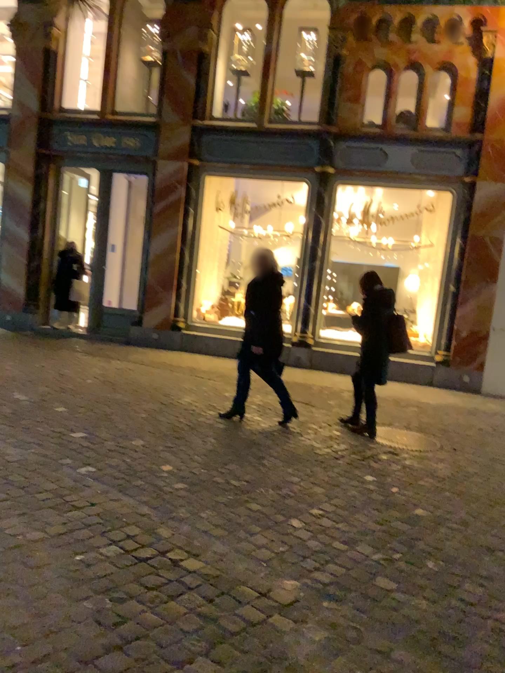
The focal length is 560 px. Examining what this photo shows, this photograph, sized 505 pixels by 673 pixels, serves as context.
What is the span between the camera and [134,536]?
105 inches

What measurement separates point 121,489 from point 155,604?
1158 millimetres

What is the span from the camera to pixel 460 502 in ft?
11.6

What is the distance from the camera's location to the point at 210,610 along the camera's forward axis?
7.09ft

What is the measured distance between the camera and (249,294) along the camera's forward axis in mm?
4816

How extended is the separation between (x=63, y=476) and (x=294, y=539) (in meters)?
1.44

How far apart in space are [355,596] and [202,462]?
1659mm

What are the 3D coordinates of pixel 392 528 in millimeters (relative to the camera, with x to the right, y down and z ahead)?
(767, 1089, 3053)

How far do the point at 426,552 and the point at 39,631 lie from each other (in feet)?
6.08

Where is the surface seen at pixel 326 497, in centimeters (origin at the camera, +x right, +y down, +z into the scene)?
(46, 102, 341)

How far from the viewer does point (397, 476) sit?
3900 mm

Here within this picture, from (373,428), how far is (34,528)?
315cm

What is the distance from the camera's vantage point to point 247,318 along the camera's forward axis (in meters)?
4.80

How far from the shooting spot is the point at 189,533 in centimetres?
278

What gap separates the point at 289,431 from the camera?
4.74 m

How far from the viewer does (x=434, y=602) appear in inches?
94.2

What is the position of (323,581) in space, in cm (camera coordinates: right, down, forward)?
(32, 111, 247)
